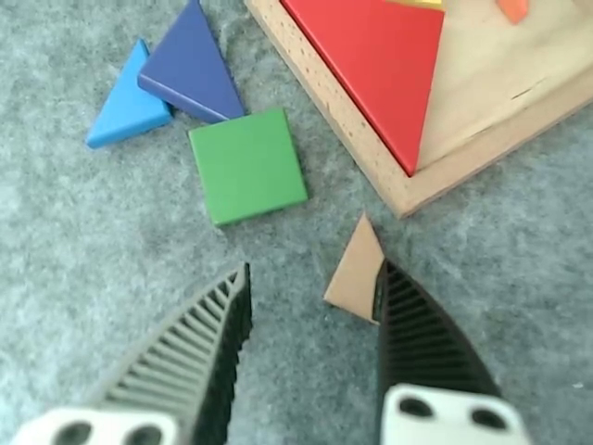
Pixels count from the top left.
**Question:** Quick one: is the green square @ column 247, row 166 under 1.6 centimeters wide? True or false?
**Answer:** False

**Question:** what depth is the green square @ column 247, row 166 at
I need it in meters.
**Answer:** 0.131 meters

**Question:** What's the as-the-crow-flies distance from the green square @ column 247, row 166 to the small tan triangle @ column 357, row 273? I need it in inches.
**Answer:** 1.9 inches

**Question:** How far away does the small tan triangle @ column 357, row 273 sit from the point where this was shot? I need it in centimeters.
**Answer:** 13.0 centimeters

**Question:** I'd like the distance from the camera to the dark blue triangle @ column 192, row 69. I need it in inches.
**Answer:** 5.7 inches

